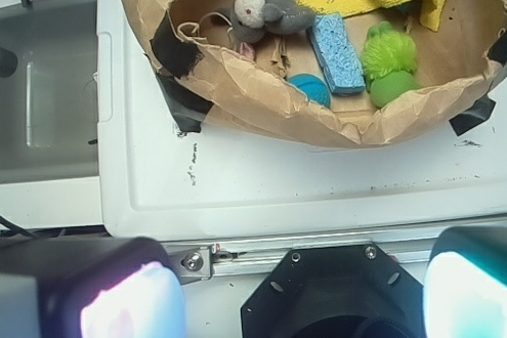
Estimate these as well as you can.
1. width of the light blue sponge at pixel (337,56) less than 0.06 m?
yes
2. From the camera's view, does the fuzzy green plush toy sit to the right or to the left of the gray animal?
right
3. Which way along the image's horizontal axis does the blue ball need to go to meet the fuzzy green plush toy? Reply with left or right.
right
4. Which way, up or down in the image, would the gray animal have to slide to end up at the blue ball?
down
